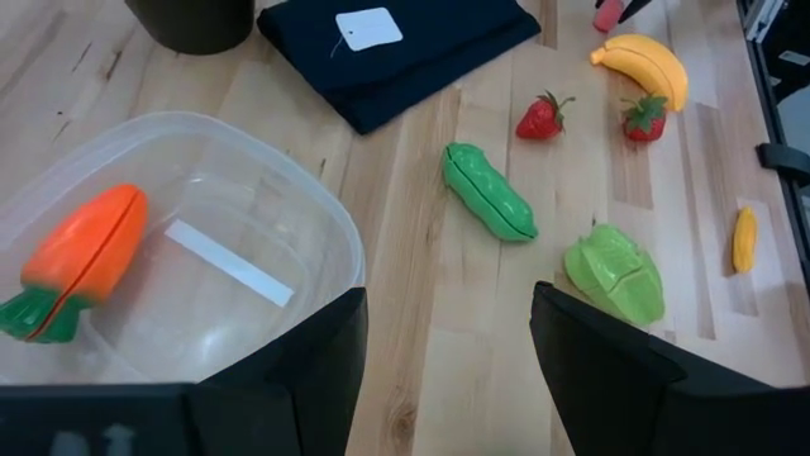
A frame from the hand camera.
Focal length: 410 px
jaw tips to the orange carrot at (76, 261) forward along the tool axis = 9 centimetres
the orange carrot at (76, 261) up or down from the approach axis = down
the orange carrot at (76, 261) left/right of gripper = left
